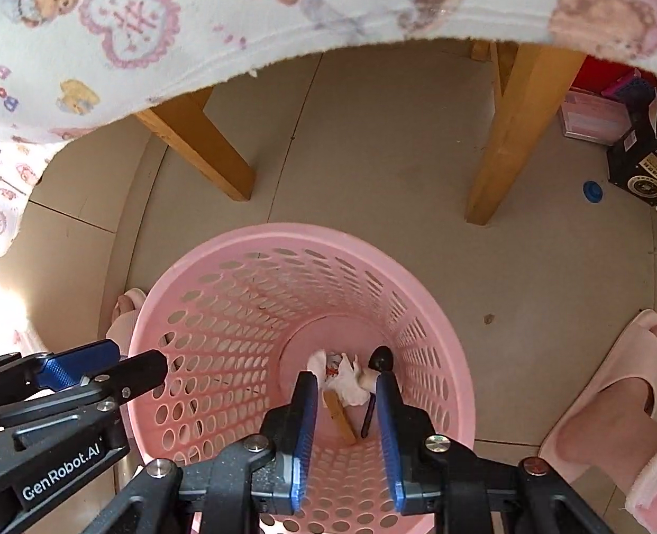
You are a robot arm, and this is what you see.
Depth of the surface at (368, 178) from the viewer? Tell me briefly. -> About 42.8 cm.
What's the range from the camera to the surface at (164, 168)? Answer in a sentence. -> The camera is 52.0 cm from the surface at (164, 168).
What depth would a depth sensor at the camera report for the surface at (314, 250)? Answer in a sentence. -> The surface at (314, 250) sits about 20.8 cm away.
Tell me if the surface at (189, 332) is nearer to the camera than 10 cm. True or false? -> false
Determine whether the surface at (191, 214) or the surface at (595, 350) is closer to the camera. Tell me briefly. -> Going with the surface at (595, 350).
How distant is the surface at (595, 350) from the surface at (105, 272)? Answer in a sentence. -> The distance is about 73.0 cm.
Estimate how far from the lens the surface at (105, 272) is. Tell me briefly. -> 43.5 cm.
